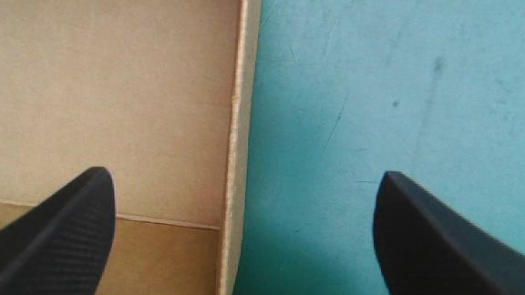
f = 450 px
In the wrist view, the vertical jog that puts the tool tip in line with the brown cardboard box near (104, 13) is 0.7 cm up.
Projected onto the approach axis, the distance from the fingertips to the brown cardboard box comes to 21.0 cm.
The side-to-side move that centers the gripper on the brown cardboard box is 9.6 cm to the left.
